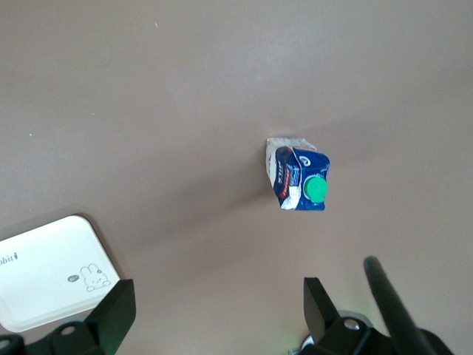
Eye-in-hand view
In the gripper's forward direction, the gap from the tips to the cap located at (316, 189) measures 222 mm.
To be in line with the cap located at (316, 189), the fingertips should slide 118 mm to the right.
